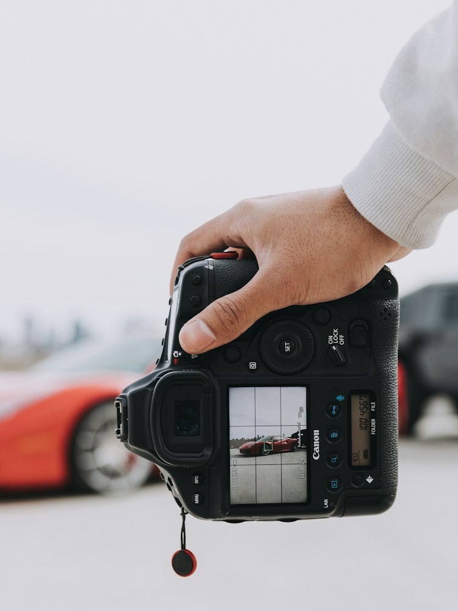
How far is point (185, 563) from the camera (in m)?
1.013
